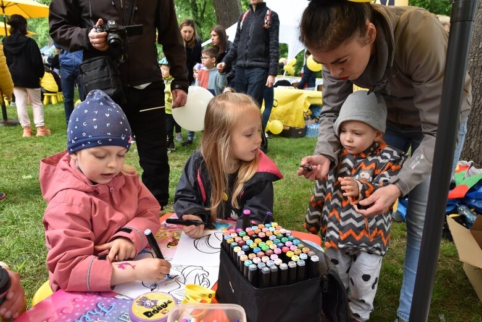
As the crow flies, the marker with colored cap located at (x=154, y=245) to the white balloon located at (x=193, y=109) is 1.96m.
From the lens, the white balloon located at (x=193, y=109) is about 3.07m away.
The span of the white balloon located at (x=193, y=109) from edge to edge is 0.21m.
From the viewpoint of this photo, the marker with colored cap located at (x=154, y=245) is 1.18m away.
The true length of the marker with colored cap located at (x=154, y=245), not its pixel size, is 0.13m.
